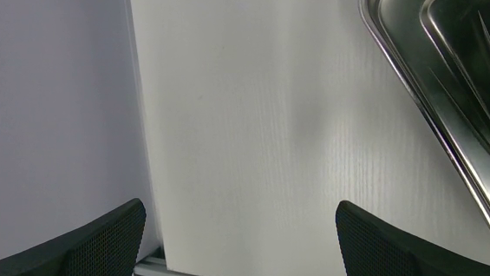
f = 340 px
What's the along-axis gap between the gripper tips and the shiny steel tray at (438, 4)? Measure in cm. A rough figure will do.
15
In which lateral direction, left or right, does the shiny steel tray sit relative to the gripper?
right
